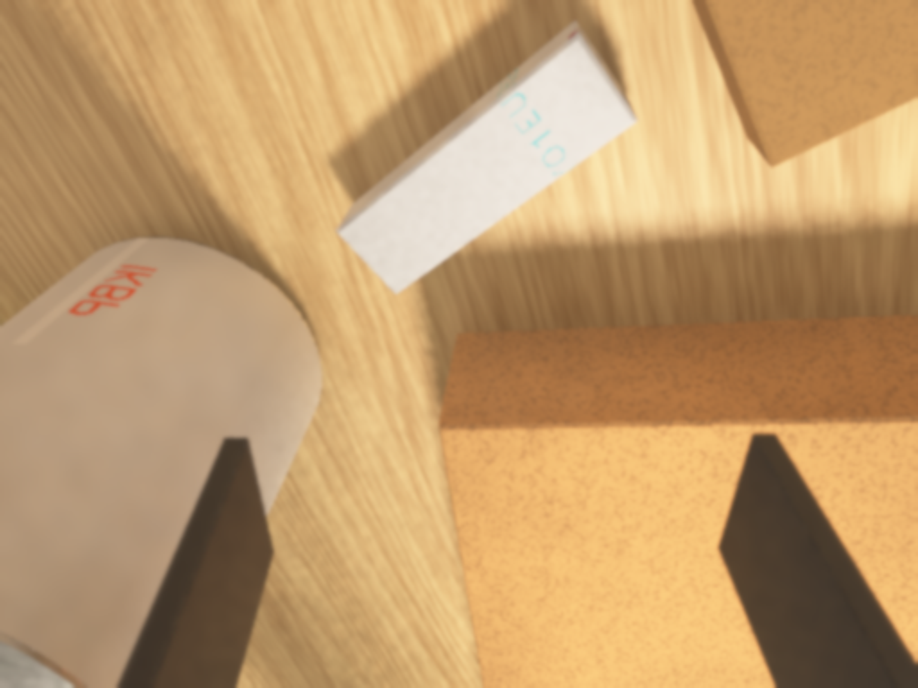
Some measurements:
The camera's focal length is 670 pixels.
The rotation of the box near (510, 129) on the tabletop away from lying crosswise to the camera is 40°.
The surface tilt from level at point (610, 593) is 0°.
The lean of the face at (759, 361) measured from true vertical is 0°.
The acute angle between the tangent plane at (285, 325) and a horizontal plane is 90°.
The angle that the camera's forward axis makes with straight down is 34°.
